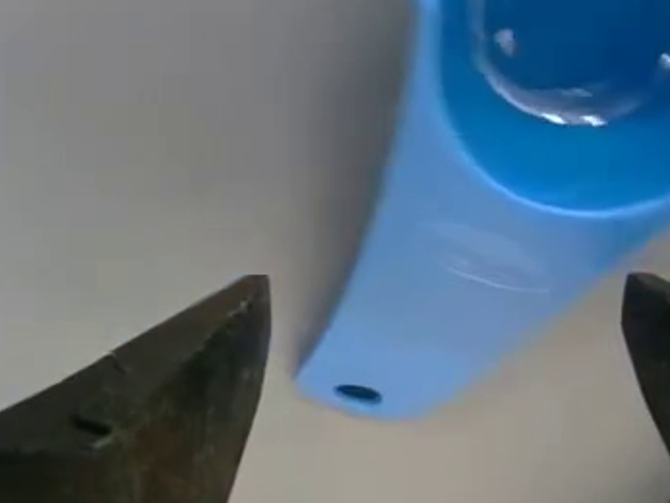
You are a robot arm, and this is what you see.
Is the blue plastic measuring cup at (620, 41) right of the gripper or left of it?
right

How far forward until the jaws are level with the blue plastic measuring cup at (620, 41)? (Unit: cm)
2.3

